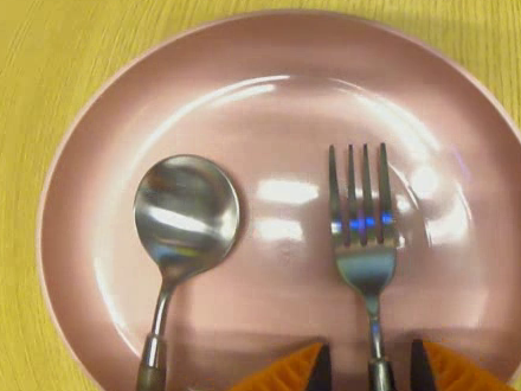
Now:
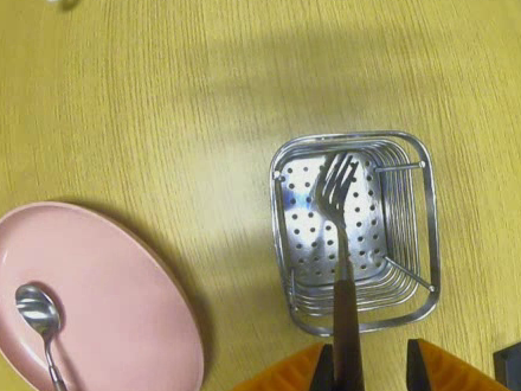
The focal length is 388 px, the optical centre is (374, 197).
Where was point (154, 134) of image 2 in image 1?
[511, 27]
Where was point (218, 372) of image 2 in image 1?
hidden
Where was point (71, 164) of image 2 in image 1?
[373, 10]
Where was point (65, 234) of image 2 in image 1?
[342, 89]
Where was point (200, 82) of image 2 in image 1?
out of view
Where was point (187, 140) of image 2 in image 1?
out of view
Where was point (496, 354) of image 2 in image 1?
out of view
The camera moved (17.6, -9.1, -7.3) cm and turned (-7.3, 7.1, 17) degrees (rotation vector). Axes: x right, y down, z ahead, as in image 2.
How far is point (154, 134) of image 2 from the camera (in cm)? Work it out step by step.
Match in image 1: (511, 27)
Lens distortion: too large to triangulate
Depth ≈ 24.9 cm
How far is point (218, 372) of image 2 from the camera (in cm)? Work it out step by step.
Match in image 1: hidden, so can't triangulate
Depth ≈ 25.3 cm
